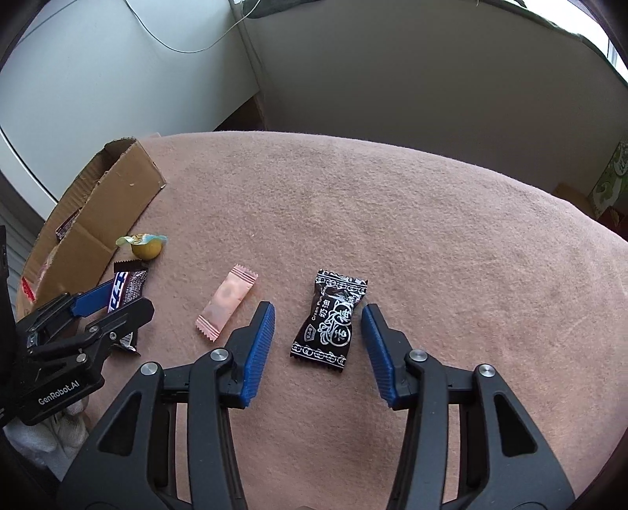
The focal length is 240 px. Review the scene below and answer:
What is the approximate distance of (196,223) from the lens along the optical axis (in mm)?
178

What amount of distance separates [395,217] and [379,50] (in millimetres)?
501

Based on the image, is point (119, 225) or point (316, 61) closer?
point (119, 225)

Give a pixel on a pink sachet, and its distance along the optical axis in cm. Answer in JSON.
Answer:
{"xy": [225, 306], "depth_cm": 13.2}

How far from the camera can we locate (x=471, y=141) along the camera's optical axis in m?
0.481

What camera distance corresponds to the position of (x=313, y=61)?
0.479 m

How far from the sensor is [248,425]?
0.098 metres

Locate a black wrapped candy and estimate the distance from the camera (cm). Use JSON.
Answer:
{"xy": [332, 318], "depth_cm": 11.8}

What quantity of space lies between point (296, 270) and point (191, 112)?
535 mm

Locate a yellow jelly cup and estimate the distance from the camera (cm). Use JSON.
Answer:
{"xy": [146, 246], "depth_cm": 15.7}

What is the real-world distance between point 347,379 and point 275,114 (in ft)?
2.548

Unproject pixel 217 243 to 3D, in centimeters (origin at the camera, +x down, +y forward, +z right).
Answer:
(-0.3, 16.3, -7.0)

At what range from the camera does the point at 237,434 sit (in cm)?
9.6

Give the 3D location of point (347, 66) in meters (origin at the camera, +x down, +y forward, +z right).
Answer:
(-0.441, 0.462, 0.078)

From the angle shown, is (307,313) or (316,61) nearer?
(307,313)

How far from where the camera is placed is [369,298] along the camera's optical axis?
0.126 m

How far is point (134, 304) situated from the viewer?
12.0cm

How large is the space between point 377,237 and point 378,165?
6.5 centimetres

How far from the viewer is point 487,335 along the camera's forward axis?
10.0cm

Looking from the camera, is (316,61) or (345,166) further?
(316,61)
